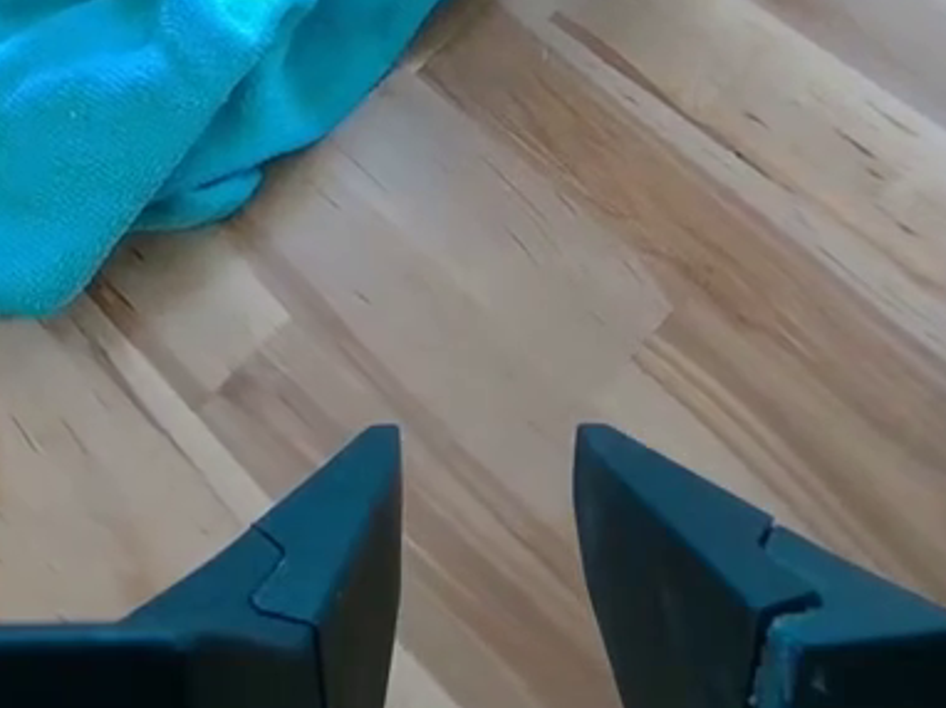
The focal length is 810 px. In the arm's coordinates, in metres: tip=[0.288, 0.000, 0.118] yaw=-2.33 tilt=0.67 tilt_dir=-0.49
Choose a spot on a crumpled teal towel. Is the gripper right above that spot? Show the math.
Crumpled teal towel: at (112, 75)
Spot straight below the gripper: (554, 511)
Offset right in the picture ≈ -0.121 m
Offset up in the picture ≈ 0.125 m
Picture right, in the arm's axes = (cos(yaw), sin(yaw)) = (cos(-2.33), sin(-2.33)) = (-0.688, -0.725)
Picture up, in the arm's axes = (-sin(yaw), cos(yaw)) = (0.725, -0.688)
Move = offset right × picture right + offset up × picture up = -0.121 × (-0.688, -0.725) + 0.125 × (0.725, -0.688) = (0.174, 0.002) m
New position = tip + move = (0.288, 0.000) + (0.174, 0.002) = (0.462, 0.002) m
Length of the move = √(0.174² + 0.002²) = 0.174 m
Lined up (within 0.02 m)? 0.174 ≥ 0.02, so no
